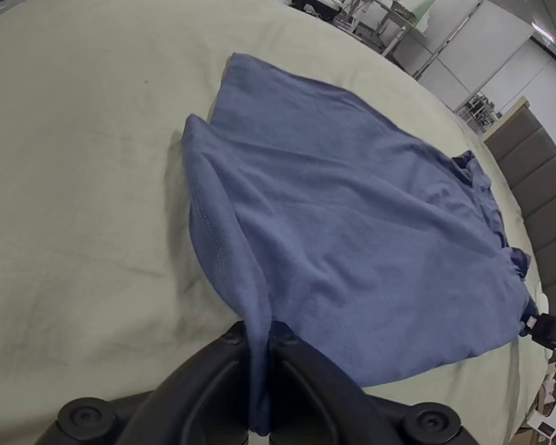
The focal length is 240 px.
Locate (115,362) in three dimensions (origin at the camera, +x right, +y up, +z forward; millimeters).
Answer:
(-78, -68, 85)

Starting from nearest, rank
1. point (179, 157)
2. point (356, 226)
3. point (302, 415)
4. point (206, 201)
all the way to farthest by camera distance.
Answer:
point (302, 415) → point (206, 201) → point (179, 157) → point (356, 226)

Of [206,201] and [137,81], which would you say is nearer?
[206,201]

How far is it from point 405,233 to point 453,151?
44.1cm

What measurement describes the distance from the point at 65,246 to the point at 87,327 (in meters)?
0.047

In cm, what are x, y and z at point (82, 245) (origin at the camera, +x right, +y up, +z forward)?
(-10.7, -1.3, 10.1)

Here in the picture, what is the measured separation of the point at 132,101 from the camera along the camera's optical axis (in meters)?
0.156

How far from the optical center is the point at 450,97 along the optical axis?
2082 mm

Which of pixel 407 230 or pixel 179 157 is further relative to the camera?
pixel 407 230

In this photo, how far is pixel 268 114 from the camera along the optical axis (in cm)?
20.4

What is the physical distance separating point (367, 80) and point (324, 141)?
0.993ft

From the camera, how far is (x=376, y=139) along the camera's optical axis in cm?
26.5

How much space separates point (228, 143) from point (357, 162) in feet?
0.424

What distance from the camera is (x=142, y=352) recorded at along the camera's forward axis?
0.304ft

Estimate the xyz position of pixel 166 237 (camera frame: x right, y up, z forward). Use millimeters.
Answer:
(-62, -9, 123)

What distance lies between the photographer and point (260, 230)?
5.32 inches

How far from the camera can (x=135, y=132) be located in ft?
0.476

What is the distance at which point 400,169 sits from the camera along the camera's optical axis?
0.839 ft

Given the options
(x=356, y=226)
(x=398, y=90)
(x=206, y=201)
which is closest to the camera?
(x=206, y=201)

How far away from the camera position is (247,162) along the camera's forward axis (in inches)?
6.50

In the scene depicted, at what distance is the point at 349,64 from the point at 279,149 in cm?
37.6

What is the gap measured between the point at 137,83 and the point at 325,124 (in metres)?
0.190

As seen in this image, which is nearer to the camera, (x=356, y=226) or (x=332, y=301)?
(x=332, y=301)
